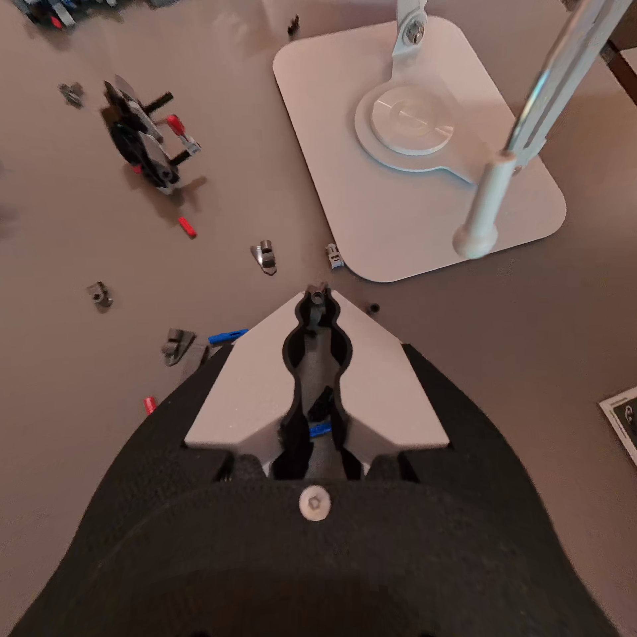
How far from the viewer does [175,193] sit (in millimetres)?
192

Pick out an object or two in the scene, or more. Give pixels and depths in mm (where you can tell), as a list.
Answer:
- table (448, 344): 168 mm
- small grey connector (317, 299)

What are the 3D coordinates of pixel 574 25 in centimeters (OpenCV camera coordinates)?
(8.6, -9.9, 9.0)

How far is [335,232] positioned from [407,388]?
13.3cm

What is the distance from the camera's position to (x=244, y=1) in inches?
9.55

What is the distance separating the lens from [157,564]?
0.042m

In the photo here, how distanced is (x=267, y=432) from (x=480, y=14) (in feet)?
1.272

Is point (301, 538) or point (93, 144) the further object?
point (93, 144)

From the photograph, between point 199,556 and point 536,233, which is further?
point 536,233

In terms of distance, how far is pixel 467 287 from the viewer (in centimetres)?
17.8

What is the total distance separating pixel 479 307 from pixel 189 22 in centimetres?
34.0

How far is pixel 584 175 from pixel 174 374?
1.058 feet

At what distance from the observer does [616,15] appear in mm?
92

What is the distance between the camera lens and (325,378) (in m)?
0.162

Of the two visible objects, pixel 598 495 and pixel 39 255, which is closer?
pixel 598 495

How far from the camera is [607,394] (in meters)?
0.162

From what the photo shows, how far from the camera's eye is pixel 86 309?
0.170 meters

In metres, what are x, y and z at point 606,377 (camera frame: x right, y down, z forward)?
(0.177, 0.036, 0.164)
